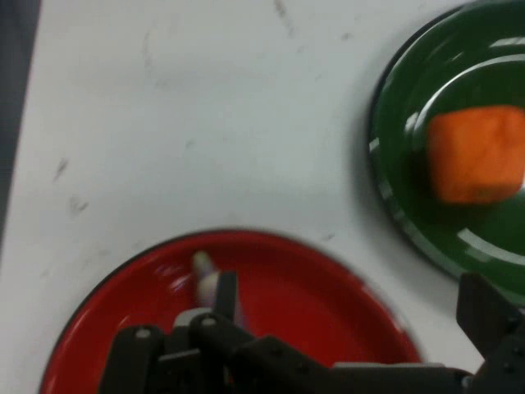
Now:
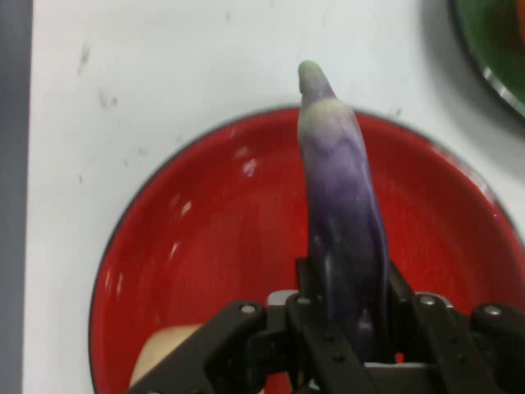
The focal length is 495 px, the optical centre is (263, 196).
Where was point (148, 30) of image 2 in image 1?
[121, 147]
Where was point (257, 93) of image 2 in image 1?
[209, 209]
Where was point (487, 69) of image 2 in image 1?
[400, 212]
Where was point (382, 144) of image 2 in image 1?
[307, 269]
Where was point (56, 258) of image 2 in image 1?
[13, 347]
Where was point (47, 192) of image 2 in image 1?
[13, 284]
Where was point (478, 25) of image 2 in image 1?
[395, 171]
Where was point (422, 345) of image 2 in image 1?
on the gripper
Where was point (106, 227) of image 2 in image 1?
[61, 322]
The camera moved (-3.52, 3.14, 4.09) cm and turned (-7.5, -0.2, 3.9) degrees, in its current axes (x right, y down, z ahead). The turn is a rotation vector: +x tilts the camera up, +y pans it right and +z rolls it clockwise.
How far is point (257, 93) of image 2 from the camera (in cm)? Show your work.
Match in image 1: (209, 209)
Lens distortion: small
Corrected for the turn = (209, 209) rotated by (7.5, 0.2, -3.9) degrees = (209, 148)
Disparity in y = 148 - 93 = 55 px
Pixels from centre = 148 - 196 = -48 px
Depth = (focal length × move down - pixels from centre × move ahead) / disparity = (495 × 3.14 - (-48) × 4.09) / 55 = (1554.3 - (-196.32)) / 55 = 1750.62 / 55 = 31.8 cm
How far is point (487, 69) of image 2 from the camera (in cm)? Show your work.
Match in image 1: (400, 212)
Lens distortion: small
Corrected for the turn = (400, 212) rotated by (7.5, 0.2, -3.9) degrees = (401, 138)
Disparity in x = 401 - 487 = -86 px
Pixels from centre = 401 - 263 = 138 px
Depth = (focal length × move right - pixels from centre × move ahead) / disparity = (495 × (-3.52) - 138 × 4.09) / (-86) = (-1742.4 - 564.42) / (-86) = -2306.82 / (-86) = 26.8 cm
